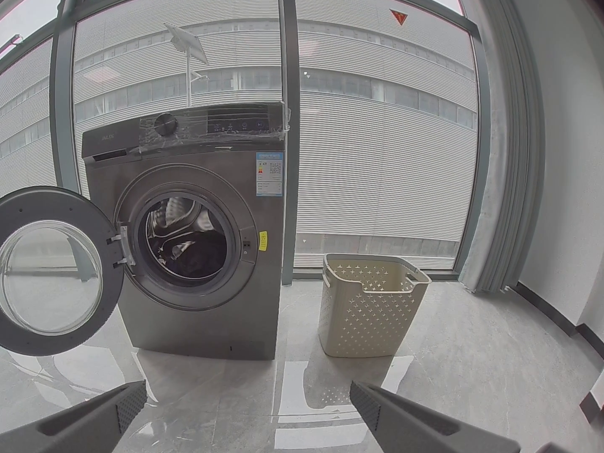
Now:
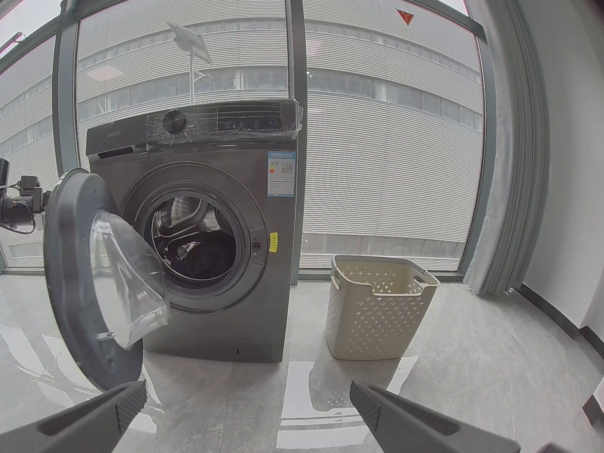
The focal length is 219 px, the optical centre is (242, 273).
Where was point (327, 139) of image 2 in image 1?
[321, 140]
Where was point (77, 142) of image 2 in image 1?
[74, 143]
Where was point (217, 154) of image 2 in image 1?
[208, 156]
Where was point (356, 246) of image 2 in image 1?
[350, 245]
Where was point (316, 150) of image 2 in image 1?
[309, 150]
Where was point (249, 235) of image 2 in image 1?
[240, 235]
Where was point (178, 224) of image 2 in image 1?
[173, 224]
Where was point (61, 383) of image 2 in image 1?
[58, 381]
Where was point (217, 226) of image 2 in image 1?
[210, 226]
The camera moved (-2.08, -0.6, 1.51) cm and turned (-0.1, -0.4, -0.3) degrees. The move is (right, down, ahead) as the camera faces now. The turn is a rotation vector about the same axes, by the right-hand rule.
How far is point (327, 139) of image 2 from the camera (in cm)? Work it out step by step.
Match in image 1: (321, 140)
Lens distortion: too large to triangulate
Estimated depth ≈ 102.5 cm
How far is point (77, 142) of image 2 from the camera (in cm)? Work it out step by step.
Match in image 1: (74, 143)
Lens distortion: too large to triangulate
Estimated depth ≈ 113.2 cm
